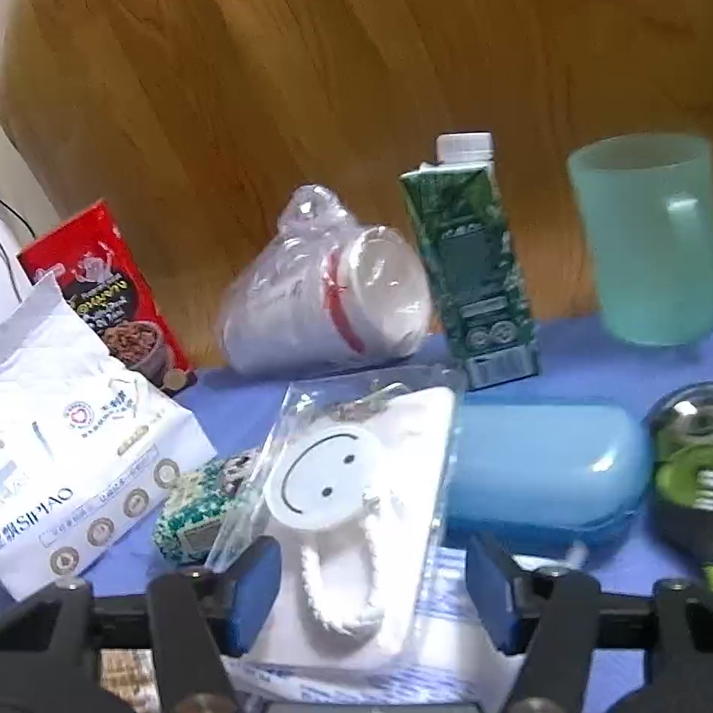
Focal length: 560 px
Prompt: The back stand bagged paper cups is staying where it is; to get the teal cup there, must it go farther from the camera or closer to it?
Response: farther

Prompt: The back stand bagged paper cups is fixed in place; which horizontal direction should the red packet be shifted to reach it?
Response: right

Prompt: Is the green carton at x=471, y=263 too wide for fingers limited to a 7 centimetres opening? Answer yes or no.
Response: no

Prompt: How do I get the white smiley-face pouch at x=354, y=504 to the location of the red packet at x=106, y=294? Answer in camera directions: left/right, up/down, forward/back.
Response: left 21.4 centimetres, then up 12.8 centimetres, then forward 26.0 centimetres

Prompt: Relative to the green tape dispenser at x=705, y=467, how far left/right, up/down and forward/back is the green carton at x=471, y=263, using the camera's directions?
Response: left 5.7 centimetres, then up 9.0 centimetres, then forward 10.8 centimetres

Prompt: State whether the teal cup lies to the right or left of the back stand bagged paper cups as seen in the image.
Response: right

